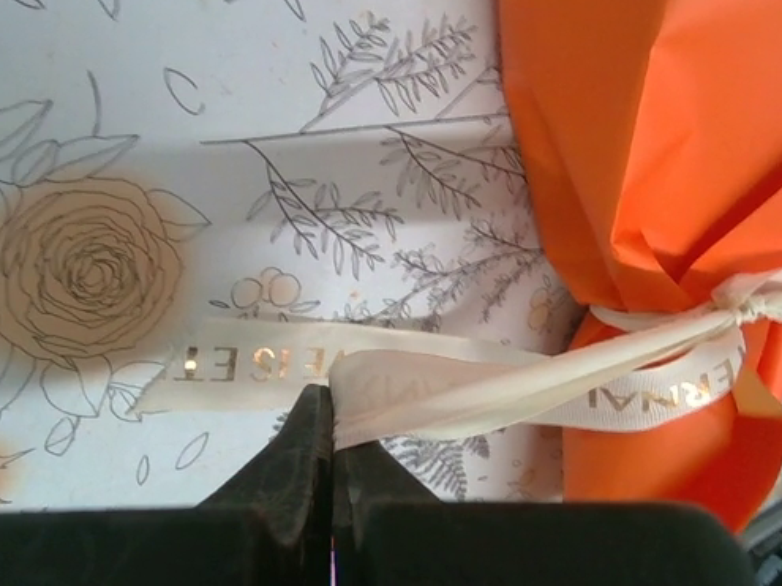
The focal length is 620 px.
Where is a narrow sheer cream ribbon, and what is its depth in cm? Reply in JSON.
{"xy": [403, 383], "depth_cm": 13.4}
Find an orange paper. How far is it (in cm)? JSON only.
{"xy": [670, 78], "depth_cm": 12.6}
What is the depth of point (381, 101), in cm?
15.3
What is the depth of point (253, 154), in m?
0.141
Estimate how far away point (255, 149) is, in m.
0.141
